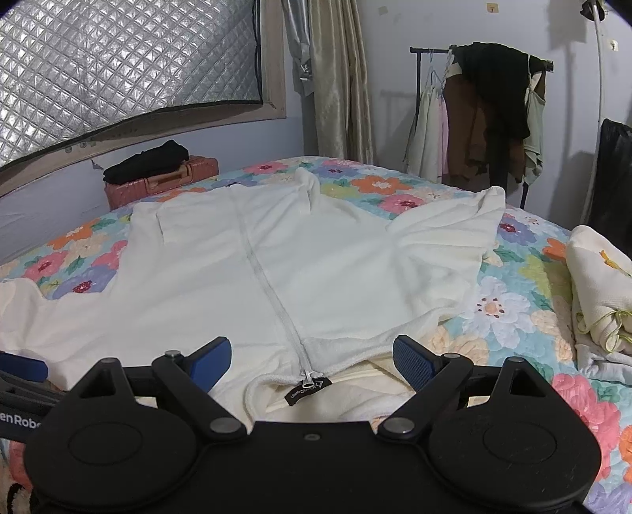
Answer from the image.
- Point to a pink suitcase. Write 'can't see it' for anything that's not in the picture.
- (166,182)
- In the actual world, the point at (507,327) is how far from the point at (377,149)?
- About 150.8cm apart.
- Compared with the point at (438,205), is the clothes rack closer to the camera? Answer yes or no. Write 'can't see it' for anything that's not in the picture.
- no
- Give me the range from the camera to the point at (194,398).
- About 6.7cm.
